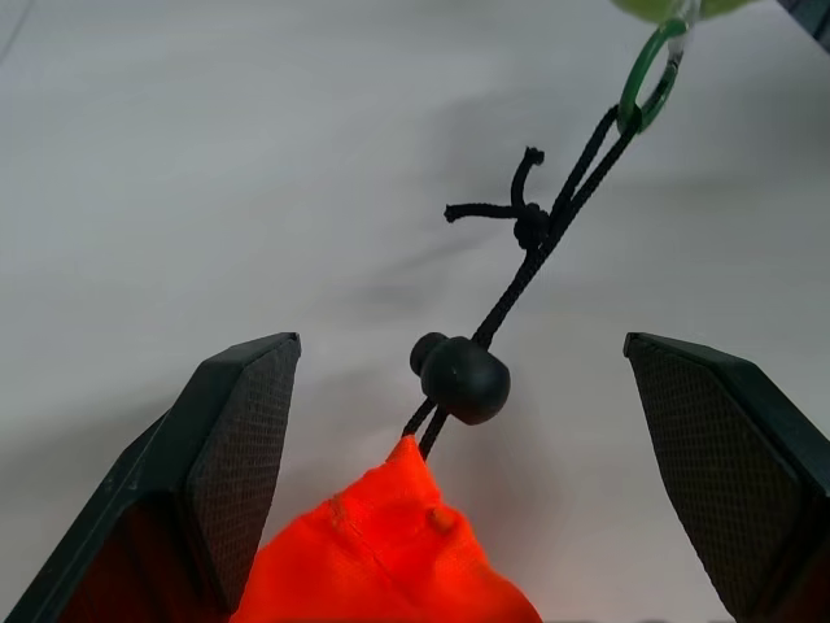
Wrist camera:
Confirm or deny: the black bead at (464, 379) is wider than 3 cm. Reply YES or NO.
NO
What's the span of the black bead at (464, 379) along its longest direction?
2.2 cm
Say the depth of the black bead at (464, 379).
10.3 cm
